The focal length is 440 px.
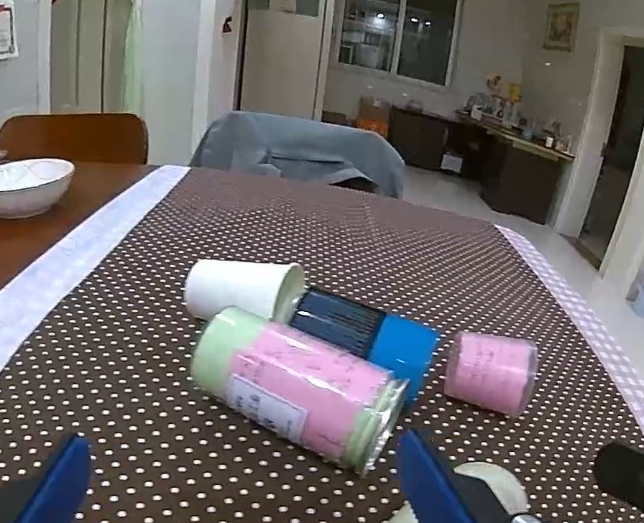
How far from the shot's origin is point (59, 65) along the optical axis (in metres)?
1.903

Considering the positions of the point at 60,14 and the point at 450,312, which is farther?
the point at 60,14

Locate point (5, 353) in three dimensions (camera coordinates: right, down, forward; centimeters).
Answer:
(-25.4, 7.0, 28.6)

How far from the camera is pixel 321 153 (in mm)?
1065

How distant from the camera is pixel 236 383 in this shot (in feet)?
0.865

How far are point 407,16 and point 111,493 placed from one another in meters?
5.418

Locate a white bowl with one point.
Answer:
[21, 187]

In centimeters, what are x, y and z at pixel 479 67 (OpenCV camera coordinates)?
(198.2, -235.5, 479.8)

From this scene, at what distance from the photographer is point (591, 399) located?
0.390m

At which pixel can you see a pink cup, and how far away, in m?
(490,373), 0.326 m

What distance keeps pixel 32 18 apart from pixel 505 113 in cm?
506.0

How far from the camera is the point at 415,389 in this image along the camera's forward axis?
0.971 ft

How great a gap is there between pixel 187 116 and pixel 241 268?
224.3 centimetres

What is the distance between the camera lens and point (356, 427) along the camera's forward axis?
0.239 metres

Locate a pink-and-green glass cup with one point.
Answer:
(296, 394)

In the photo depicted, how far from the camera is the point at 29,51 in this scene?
1.132 meters

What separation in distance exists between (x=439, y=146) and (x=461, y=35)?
1.441 meters

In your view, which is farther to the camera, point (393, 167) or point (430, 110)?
point (430, 110)

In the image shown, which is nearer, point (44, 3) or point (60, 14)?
point (44, 3)

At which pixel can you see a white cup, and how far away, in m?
(242,288), 0.343 m

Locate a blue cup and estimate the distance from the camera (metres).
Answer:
[364,333], 0.315 metres

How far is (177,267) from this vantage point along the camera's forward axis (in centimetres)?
46.2
